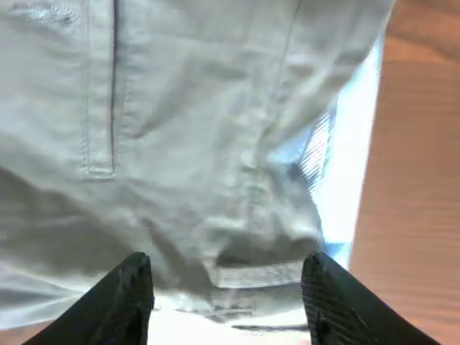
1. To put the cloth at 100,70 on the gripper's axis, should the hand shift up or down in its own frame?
The gripper should go up.
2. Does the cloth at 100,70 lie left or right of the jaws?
Left, as far as I can tell.
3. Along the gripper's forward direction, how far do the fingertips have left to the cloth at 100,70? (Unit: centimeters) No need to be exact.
Around 9 centimeters to go.
